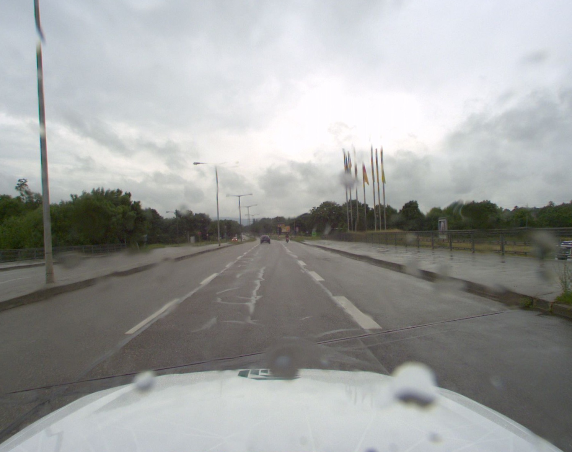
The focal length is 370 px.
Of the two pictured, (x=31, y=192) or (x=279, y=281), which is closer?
(x=279, y=281)

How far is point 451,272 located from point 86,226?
157ft

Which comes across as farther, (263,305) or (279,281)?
(279,281)

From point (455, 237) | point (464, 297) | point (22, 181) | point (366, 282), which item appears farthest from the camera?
point (22, 181)

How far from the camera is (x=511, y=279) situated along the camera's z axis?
904cm

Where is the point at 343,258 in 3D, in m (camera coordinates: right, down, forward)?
(3.02, 1.77, 20.33)

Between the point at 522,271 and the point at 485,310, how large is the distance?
183 inches

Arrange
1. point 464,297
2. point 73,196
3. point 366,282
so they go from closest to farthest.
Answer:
point 464,297
point 366,282
point 73,196

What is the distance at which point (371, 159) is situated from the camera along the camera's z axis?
265ft

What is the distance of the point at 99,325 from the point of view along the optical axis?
19.4 feet

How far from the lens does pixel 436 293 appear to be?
8.64 metres

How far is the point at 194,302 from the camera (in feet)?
25.7

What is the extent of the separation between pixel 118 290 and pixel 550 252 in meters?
13.9

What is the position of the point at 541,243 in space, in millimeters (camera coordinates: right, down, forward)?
(8833, 627, 13529)

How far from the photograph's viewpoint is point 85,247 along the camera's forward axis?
1746 inches

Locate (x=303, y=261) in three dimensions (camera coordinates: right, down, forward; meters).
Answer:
(0.81, 1.78, 18.75)

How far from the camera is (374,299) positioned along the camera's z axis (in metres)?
7.96

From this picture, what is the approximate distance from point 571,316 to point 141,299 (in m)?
8.17

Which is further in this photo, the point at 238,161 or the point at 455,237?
the point at 238,161

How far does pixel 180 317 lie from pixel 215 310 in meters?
0.75

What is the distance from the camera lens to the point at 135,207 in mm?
56614

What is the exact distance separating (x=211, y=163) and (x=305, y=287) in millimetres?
37799

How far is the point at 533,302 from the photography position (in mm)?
7234
